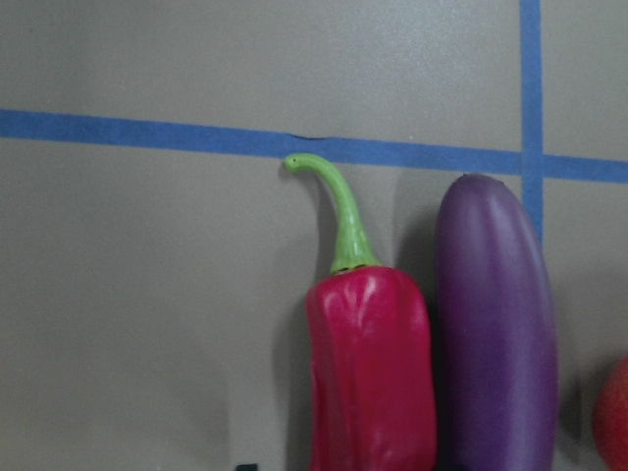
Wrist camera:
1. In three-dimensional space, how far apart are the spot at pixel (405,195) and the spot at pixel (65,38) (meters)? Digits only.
0.137
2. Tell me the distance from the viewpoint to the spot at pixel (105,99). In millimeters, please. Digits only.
162
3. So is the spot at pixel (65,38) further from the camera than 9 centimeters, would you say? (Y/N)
Y
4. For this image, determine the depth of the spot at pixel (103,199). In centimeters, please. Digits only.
16.1
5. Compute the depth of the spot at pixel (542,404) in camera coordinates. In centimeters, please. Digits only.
14.8
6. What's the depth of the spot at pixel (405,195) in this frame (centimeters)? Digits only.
18.0
